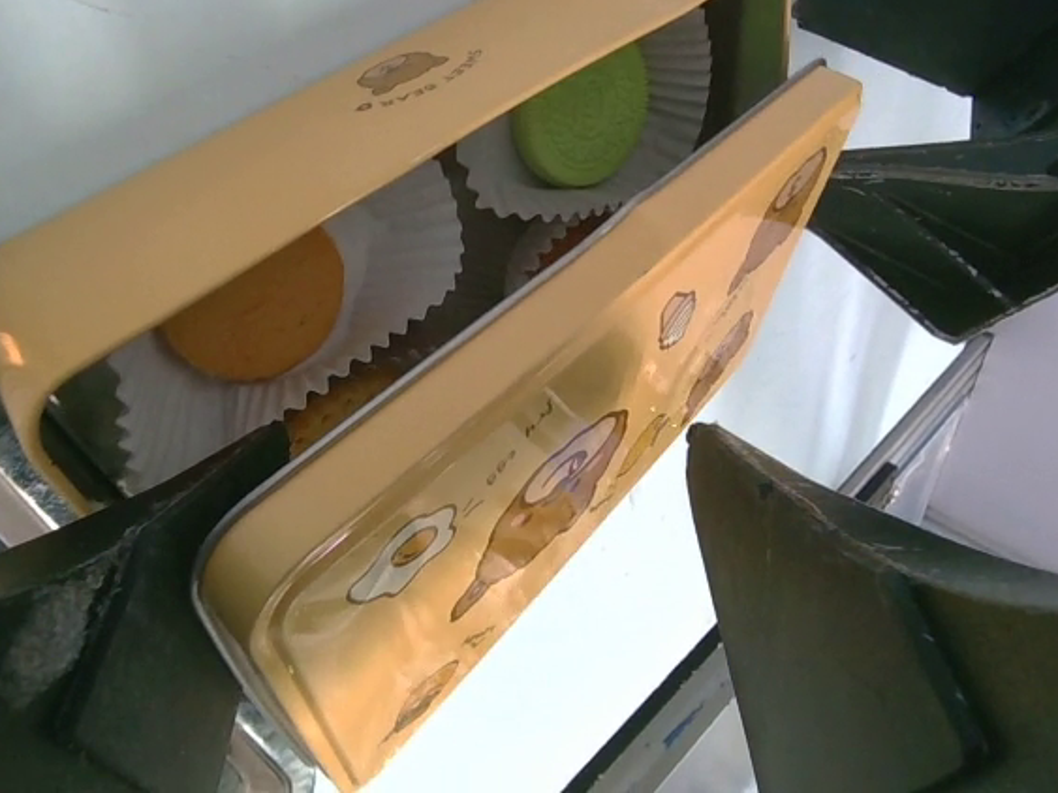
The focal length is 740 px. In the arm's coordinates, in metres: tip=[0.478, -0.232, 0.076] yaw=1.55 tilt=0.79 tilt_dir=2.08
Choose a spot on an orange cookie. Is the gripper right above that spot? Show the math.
Orange cookie: pixel (271, 318)
Spot straight below the gripper: (342, 330)
Offset right in the picture ≈ -0.017 m
Offset up in the picture ≈ 0.010 m
Picture right, in the arm's axes = (cos(yaw), sin(yaw)) = (cos(1.55), sin(1.55)) = (0.021, 1.000)
Picture up, in the arm's axes = (-sin(yaw), cos(yaw)) = (-1.000, 0.021)
Move = offset right × picture right + offset up × picture up = -0.017 × (0.021, 1.000) + 0.010 × (-1.000, 0.021) = (-0.010, -0.017) m
Goal = tip + move = (0.478, -0.232) + (-0.010, -0.017) = (0.468, -0.249) m
Length of the move = √((-0.010)² + (-0.017)²) = 0.01972 m
Lined up (within 0.02 m)? 0.01972 < 0.02, so yes
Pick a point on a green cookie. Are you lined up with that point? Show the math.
Green cookie: pixel (575, 134)
Spot straight below the gripper: (342, 330)
Offset right in the picture ≈ 0.078 m
Offset up in the picture ≈ 0.037 m
Picture right, in the arm's axes = (cos(yaw), sin(yaw)) = (cos(1.55), sin(1.55)) = (0.021, 1.000)
Picture up, in the arm's axes = (-sin(yaw), cos(yaw)) = (-1.000, 0.021)
Move = offset right × picture right + offset up × picture up = 0.078 × (0.021, 1.000) + 0.037 × (-1.000, 0.021) = (-0.035, 0.079) m
Goal = tip + move = (0.478, -0.232) + (-0.035, 0.079) = (0.443, -0.153) m
Length of the move = √((-0.035)² + 0.079²) = 0.086 m
Lined up (within 0.02 m)? 0.086 ≥ 0.02, so no
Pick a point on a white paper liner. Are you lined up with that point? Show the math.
White paper liner: pixel (677, 51)
Spot straight below the gripper: (342, 330)
Offset right in the picture ≈ 0.109 m
Offset up in the picture ≈ 0.057 m
Picture right, in the arm's axes = (cos(yaw), sin(yaw)) = (cos(1.55), sin(1.55)) = (0.021, 1.000)
Picture up, in the arm's axes = (-sin(yaw), cos(yaw)) = (-1.000, 0.021)
Move = offset right × picture right + offset up × picture up = 0.109 × (0.021, 1.000) + 0.057 × (-1.000, 0.021) = (-0.055, 0.110) m
Goal = tip + move = (0.478, -0.232) + (-0.055, 0.110) = (0.423, -0.122) m
Length of the move = √((-0.055)² + 0.110²) = 0.123 m
Lined up (within 0.02 m)? 0.123 ≥ 0.02, so no
